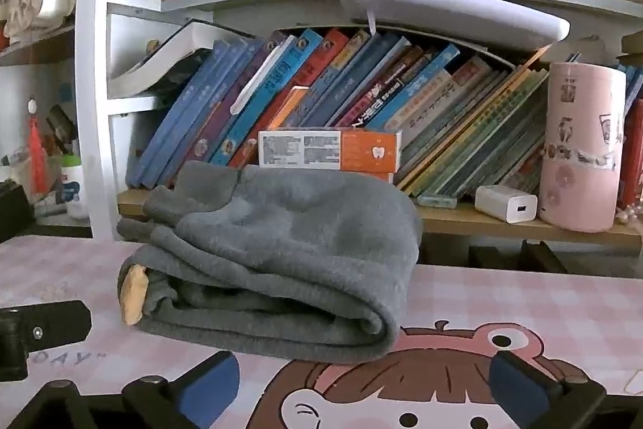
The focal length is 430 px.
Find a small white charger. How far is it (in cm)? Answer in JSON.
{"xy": [507, 204], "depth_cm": 39.3}
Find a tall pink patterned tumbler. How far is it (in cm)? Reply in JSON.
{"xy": [581, 150], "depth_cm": 35.2}
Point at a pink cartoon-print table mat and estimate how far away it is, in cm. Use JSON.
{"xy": [575, 309], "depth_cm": 31.7}
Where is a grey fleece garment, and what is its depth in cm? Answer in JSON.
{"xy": [274, 269], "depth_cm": 25.3}
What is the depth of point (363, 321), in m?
0.241
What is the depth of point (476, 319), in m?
0.305
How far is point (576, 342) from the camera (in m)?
0.271
